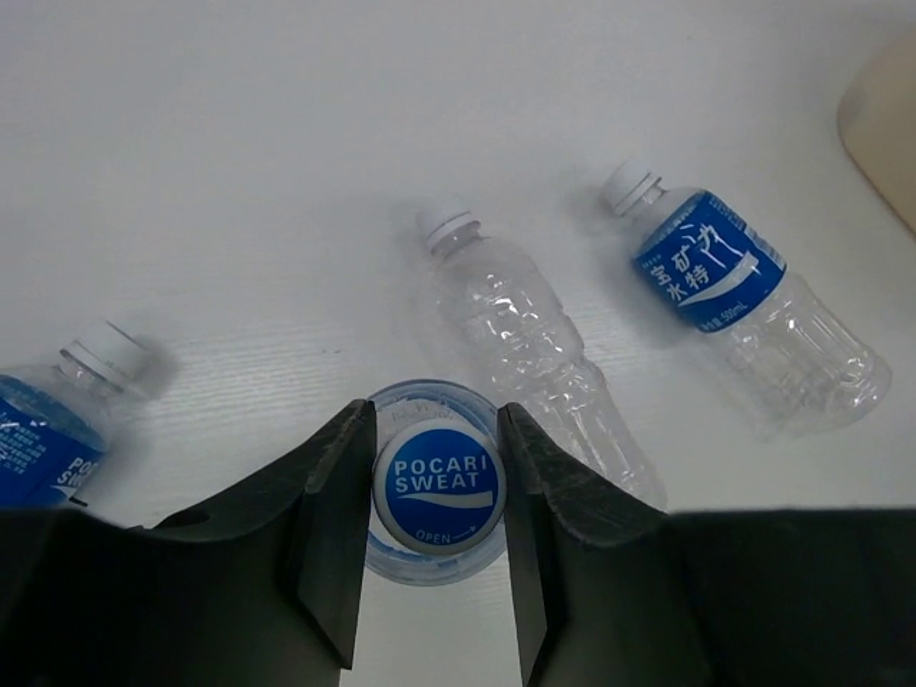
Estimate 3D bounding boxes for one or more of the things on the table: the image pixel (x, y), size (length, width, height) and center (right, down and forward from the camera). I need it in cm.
- clear plastic bottle: [807, 372]; [22.4, 5.3, 6.3]; [17.3, -2.1, 34.7] cm

